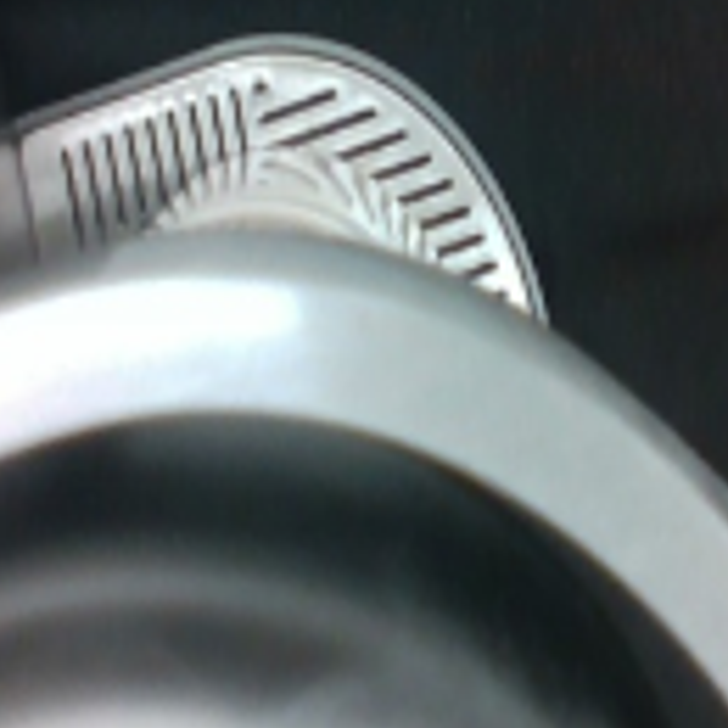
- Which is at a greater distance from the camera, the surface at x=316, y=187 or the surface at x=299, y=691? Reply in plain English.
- Measured from the camera, the farther of the surface at x=316, y=187 and the surface at x=299, y=691 is the surface at x=316, y=187.
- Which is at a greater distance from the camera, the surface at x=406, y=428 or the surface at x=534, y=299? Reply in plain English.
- Measured from the camera, the farther of the surface at x=406, y=428 and the surface at x=534, y=299 is the surface at x=534, y=299.
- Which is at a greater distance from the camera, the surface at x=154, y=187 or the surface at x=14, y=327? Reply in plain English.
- Measured from the camera, the farther of the surface at x=154, y=187 and the surface at x=14, y=327 is the surface at x=154, y=187.
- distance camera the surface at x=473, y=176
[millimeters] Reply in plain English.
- The z-distance from the camera to the surface at x=473, y=176 is 363 mm.
